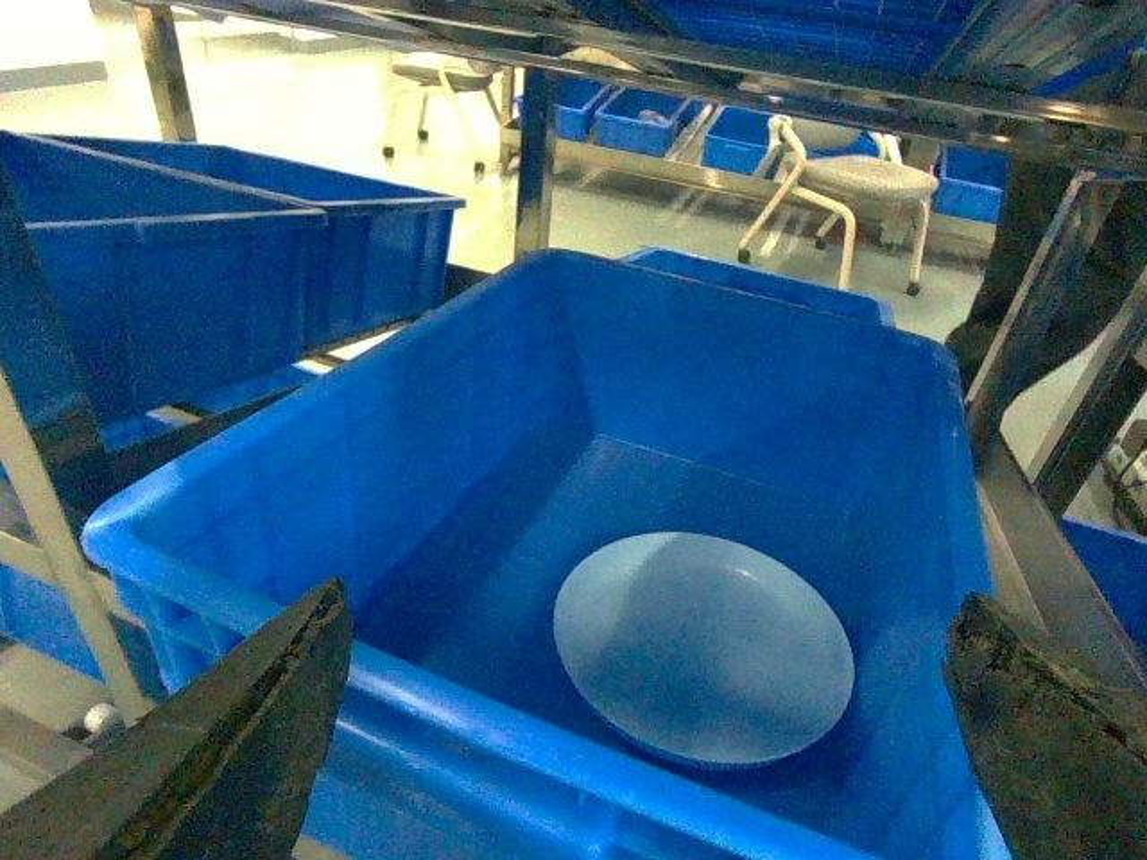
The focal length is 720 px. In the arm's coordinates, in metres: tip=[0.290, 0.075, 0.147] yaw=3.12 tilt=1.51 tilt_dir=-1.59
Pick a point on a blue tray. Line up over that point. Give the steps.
Blue tray: pixel (466, 619)
Where the gripper would land: below the picture
Error right in the picture ≈ -0.063 m
Error up in the picture ≈ 0.250 m
Picture right, in the arm's axes = (cos(yaw), sin(yaw)) = (cos(3.12), sin(3.12)) = (-1.000, 0.022)
Picture up, in the arm's axes = (-sin(yaw), cos(yaw)) = (-0.022, -1.000)
Move = error right × picture right + error up × picture up = -0.063 × (-1.000, 0.022) + 0.250 × (-0.022, -1.000) = (0.058, -0.251) m
Target = tip + move = (0.290, 0.075) + (0.058, -0.251) = (0.348, -0.176) m
Distance to move = √(0.058² + (-0.251)²) = 0.258 m
Lined up to begin with (within 0.02 m)? 0.258 ≥ 0.02, so no
